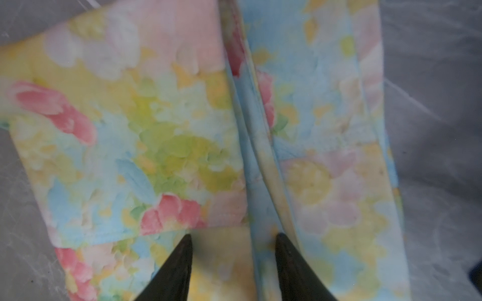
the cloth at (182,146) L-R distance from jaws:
1.1 inches to the left.
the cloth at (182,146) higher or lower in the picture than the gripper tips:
Higher.
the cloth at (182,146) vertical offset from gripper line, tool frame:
2.0 inches up.
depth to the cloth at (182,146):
3.4 inches.
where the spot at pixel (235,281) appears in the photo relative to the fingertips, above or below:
Below.
